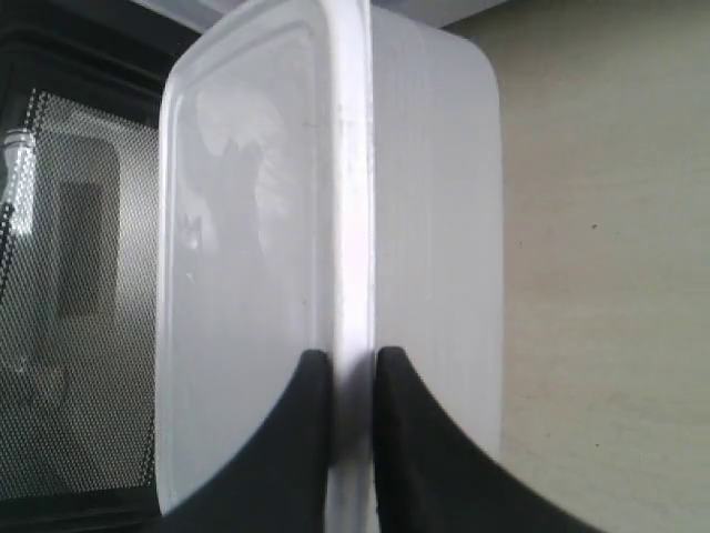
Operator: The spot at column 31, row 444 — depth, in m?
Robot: 0.309 m.
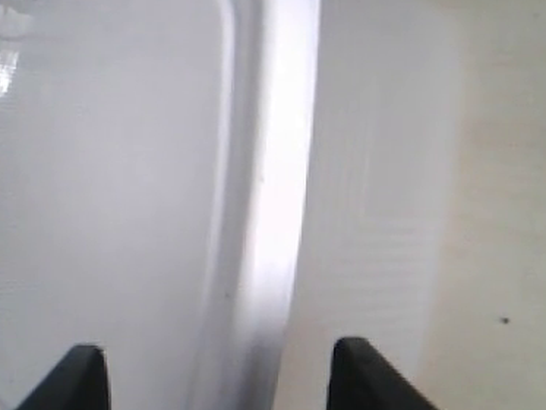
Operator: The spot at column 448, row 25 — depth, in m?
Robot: 0.165 m.
